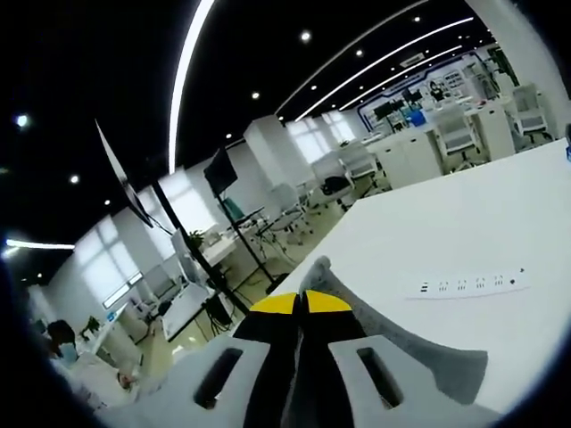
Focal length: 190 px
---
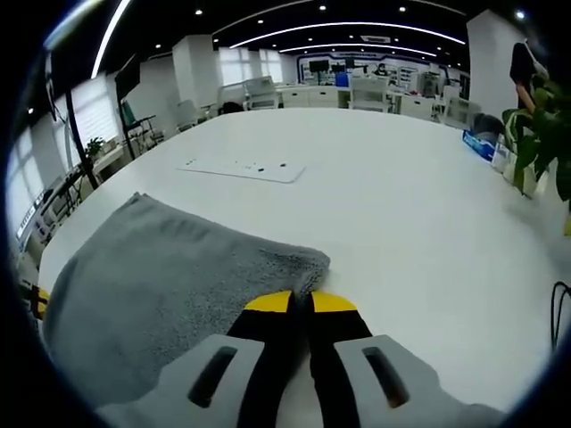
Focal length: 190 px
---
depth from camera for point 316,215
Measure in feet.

0.6

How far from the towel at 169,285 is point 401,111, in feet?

8.2

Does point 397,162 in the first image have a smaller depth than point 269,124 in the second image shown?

no

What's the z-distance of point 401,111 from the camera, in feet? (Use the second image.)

6.0

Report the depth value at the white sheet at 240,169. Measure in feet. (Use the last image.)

1.0

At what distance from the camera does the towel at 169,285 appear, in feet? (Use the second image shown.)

0.4

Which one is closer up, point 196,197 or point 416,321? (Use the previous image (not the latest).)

point 416,321

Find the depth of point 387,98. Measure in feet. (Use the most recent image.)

6.1

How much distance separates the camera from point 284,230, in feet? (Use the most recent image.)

0.6

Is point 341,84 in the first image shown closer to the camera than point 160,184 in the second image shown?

no

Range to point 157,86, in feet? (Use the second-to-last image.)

5.2

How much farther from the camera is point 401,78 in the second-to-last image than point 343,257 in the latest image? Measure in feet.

12.8

